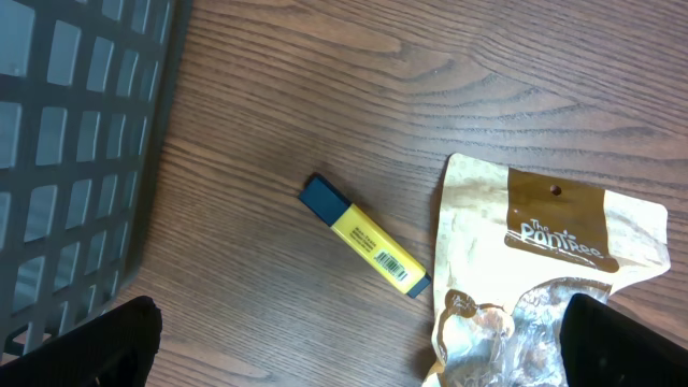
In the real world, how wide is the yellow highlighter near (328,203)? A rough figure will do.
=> ~24 millimetres.
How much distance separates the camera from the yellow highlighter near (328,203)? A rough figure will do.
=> ~252 millimetres.
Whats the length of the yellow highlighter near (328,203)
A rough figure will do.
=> ~115 millimetres.
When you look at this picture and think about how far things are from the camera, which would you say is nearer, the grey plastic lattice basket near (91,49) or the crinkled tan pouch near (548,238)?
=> The grey plastic lattice basket.
